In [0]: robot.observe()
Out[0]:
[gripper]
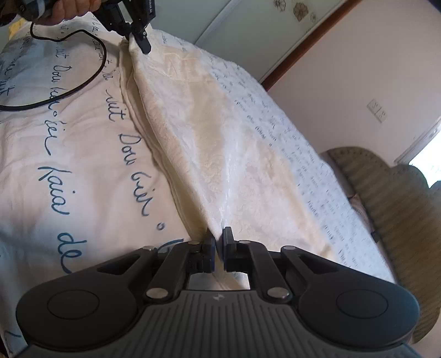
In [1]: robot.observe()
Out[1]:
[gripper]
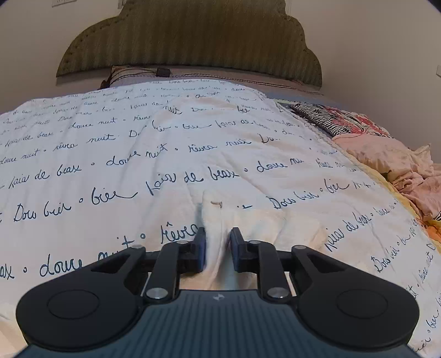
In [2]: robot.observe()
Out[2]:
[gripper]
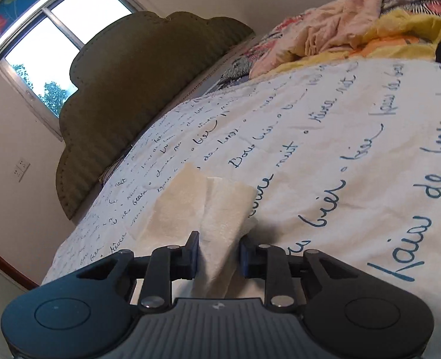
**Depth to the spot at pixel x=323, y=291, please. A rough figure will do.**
Depth: 0.06 m.

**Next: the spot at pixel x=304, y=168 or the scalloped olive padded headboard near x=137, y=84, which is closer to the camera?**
the spot at pixel x=304, y=168

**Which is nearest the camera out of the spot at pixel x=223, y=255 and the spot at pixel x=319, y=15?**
Should be the spot at pixel x=223, y=255.

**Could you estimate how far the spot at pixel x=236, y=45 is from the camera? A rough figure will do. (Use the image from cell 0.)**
1.06 m, roughly.

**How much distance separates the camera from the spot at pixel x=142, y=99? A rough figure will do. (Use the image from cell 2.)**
That's 1.41 m.

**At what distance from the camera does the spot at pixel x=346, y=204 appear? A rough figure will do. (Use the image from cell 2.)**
The spot at pixel x=346, y=204 sits about 0.12 m away.

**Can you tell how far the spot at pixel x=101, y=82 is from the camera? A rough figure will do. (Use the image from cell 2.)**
Its depth is about 1.23 m.

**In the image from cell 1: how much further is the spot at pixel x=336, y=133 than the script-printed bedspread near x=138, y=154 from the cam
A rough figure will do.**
The spot at pixel x=336, y=133 sits 0.33 m further back.

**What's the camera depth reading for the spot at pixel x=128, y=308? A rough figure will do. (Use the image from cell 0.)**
It's 0.05 m away.

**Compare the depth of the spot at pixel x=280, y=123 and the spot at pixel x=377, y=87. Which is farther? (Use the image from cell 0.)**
The spot at pixel x=377, y=87 is further.

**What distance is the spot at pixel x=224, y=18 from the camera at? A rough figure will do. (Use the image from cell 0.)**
It's about 0.81 m away.

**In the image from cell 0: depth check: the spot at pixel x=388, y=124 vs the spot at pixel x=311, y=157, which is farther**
The spot at pixel x=388, y=124 is further away.

